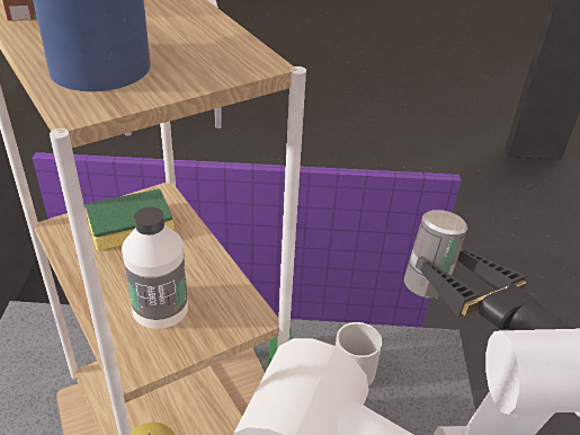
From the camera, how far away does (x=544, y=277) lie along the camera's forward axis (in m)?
2.179

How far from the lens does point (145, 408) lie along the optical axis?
100.6cm

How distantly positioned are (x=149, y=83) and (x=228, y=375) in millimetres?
671

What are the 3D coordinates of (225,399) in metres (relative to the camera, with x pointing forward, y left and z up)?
(1.026, 0.101, -0.286)

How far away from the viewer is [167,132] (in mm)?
883

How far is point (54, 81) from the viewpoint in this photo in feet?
1.681

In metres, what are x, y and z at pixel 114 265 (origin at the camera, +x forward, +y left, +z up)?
(0.803, 0.217, -0.059)

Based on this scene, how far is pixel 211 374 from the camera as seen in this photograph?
1.062 meters

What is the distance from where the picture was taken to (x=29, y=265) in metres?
2.086

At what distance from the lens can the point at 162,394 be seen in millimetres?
1027

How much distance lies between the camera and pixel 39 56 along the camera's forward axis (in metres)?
0.546

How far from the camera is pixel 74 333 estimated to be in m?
1.135

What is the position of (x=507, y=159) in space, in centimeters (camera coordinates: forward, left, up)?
(270.3, -87.0, 23.1)

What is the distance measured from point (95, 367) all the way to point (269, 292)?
52.3cm

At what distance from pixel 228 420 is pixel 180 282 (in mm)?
378
